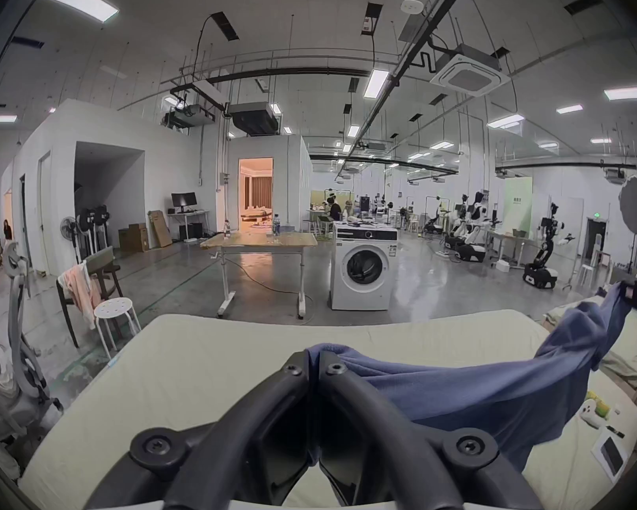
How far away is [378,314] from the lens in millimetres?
2191

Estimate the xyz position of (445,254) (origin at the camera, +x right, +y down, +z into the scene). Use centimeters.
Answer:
(309.9, -2.3, 490.1)

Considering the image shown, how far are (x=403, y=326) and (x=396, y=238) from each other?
1.257 metres

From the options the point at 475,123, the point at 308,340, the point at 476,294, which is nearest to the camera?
the point at 308,340

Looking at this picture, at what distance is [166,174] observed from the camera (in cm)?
467.0

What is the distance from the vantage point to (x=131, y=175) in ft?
12.618

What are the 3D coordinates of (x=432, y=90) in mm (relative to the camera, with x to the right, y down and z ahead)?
(3859, -5512, 5563)

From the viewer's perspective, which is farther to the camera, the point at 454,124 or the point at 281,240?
the point at 454,124

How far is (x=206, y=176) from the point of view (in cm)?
581.6

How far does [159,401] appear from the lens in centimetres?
42.8

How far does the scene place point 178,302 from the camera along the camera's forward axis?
2.134 metres

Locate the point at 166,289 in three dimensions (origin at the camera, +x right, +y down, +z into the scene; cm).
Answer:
(-195.0, 44.1, 243.0)

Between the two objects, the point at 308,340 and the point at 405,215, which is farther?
the point at 405,215

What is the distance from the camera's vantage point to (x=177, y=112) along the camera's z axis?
425.9 centimetres

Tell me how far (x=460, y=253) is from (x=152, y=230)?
7138mm

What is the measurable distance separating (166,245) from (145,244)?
567 millimetres

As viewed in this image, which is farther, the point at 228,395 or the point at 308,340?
the point at 308,340

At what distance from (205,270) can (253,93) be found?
22.762 feet

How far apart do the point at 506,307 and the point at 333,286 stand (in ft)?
7.715

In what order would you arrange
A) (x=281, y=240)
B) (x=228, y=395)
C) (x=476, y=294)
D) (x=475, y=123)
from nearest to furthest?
1. (x=228, y=395)
2. (x=281, y=240)
3. (x=476, y=294)
4. (x=475, y=123)

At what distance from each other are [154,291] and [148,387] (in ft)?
8.076

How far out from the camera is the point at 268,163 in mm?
6908

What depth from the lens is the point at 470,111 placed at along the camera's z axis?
5145mm
